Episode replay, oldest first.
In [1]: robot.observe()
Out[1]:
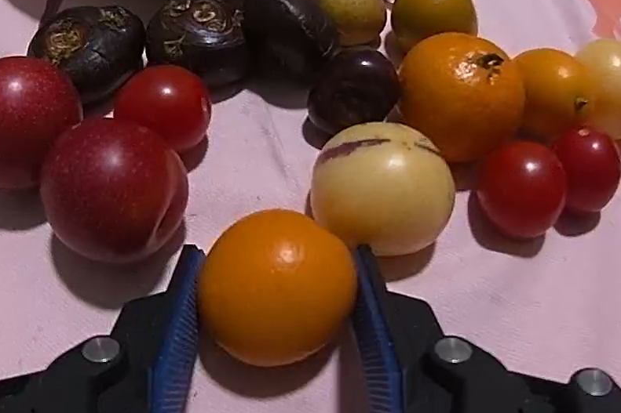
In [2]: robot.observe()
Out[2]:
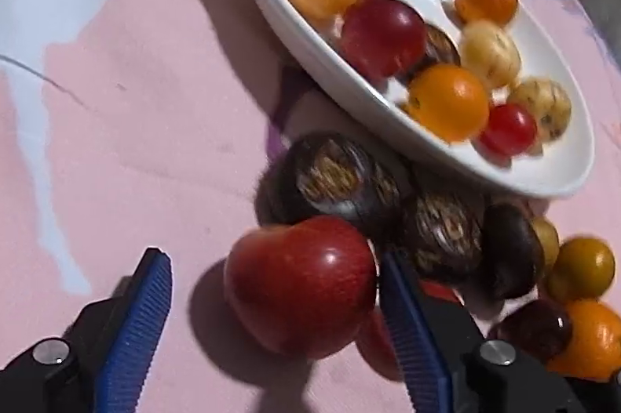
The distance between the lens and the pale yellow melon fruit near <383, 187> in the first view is 11.8cm.
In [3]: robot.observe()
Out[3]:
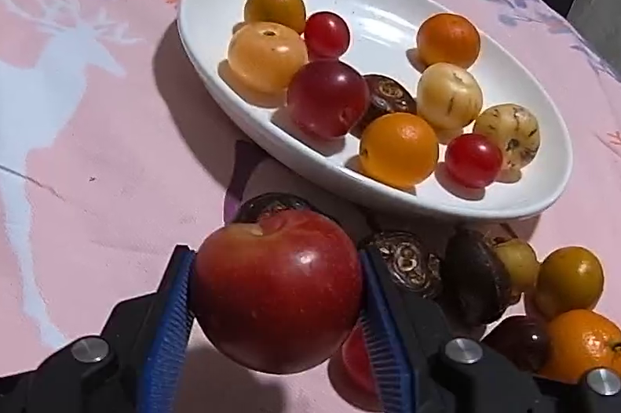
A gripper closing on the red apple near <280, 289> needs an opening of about 4.0cm.
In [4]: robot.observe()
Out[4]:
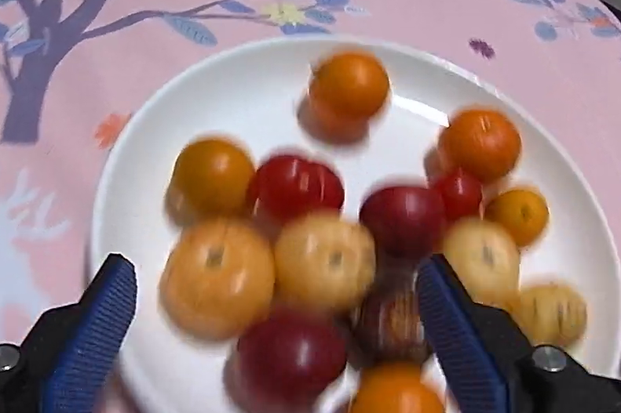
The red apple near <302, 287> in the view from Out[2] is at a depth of 11.0cm.
